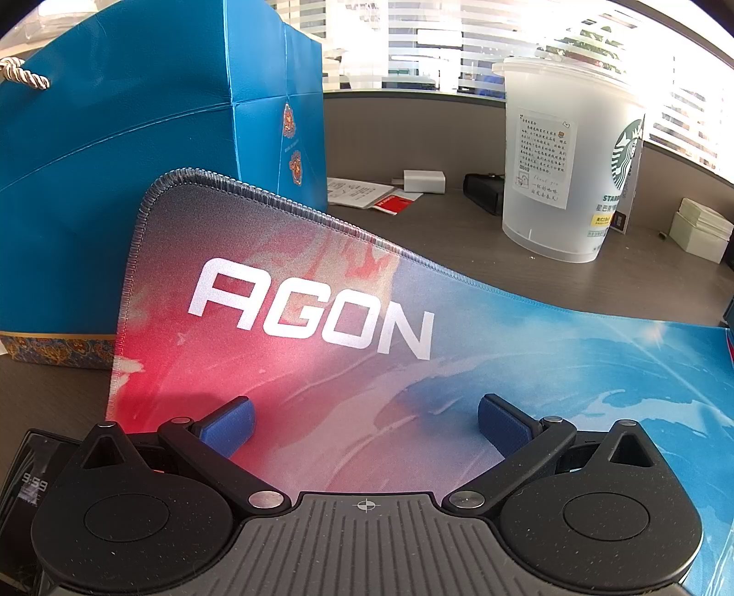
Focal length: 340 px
Quick one: depth of the point at 389,308? Report lengths in cm. Spell it out.
Nineteen centimetres.

How far is the point at 262,483 from where the picture was taken? Report lengths in cm. Spell it out.
Seven centimetres.

What is the depth value of the point at 201,242? Report lengths in cm. Spell it out.
Eleven centimetres.

Let me know the depth of the blue gift bag at 138,138. Report lengths in cm. Spell it out.
Nine centimetres.

Range to the white charger at 424,181? Report lengths in cm. Spell it out.
Forty-one centimetres.

In this picture, how far from the camera is the point at 202,367? Report lengths in cm. Spell it out.
Fourteen centimetres.

